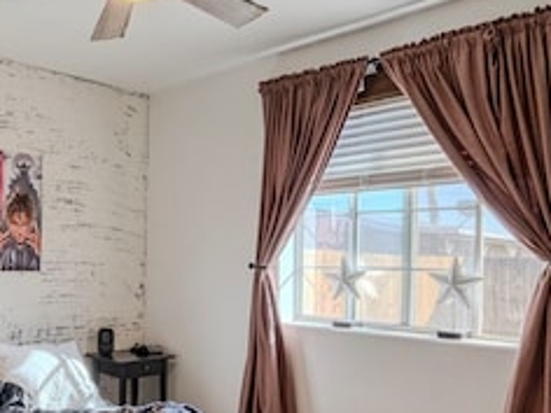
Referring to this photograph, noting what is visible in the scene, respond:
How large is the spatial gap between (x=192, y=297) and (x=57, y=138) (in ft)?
4.62

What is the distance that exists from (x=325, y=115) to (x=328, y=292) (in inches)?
39.1

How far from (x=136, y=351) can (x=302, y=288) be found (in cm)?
121

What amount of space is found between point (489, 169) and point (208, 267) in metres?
1.69

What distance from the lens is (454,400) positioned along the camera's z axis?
3.03 m

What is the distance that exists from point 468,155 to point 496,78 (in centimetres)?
34

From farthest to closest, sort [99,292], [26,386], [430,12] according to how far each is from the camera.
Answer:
[99,292] > [430,12] > [26,386]

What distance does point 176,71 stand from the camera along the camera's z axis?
3.86m

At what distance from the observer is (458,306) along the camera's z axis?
3.17m

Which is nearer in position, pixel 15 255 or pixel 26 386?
pixel 26 386

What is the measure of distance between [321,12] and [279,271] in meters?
1.43

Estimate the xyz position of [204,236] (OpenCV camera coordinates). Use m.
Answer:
(-0.51, 0.21, 3.89)

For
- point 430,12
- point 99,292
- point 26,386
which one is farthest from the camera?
point 99,292

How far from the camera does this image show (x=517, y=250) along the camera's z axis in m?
3.07

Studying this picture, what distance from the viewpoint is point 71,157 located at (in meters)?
3.71

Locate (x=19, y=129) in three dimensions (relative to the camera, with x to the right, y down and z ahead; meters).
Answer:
(-1.60, -0.50, 3.39)

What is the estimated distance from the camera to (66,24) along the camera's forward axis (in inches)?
115

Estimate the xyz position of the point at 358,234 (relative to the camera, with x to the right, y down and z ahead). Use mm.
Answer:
(387, 172, 3474)

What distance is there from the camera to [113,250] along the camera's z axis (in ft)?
13.0

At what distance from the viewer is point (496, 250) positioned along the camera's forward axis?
3.11 meters

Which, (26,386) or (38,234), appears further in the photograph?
(38,234)

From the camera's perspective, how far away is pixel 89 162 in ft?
12.6

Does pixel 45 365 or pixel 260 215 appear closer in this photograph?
pixel 45 365
